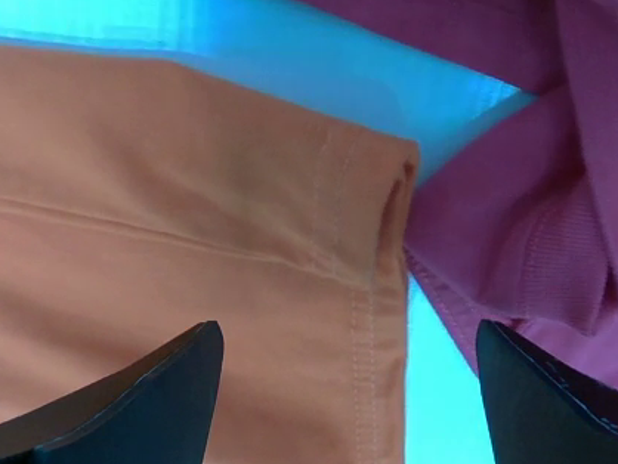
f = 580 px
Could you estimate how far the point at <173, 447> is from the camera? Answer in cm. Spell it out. Eleven centimetres
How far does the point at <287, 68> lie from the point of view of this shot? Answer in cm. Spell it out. Fifteen centimetres
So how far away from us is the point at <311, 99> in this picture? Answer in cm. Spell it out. Fifteen centimetres
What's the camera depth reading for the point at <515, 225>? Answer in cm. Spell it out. Fifteen centimetres
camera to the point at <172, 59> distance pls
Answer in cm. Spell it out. Fourteen centimetres
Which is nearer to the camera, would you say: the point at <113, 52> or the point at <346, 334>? The point at <113, 52>
